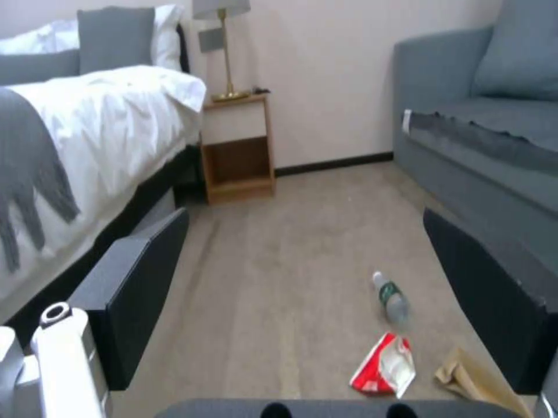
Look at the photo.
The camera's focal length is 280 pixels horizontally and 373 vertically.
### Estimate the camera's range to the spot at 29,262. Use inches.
20.0 in

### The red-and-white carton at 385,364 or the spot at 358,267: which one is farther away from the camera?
the spot at 358,267

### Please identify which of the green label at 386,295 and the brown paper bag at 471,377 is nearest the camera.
the brown paper bag

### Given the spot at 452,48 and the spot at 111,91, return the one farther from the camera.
the spot at 452,48

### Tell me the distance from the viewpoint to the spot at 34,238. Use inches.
20.5 in

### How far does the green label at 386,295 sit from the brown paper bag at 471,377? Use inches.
9.4 in

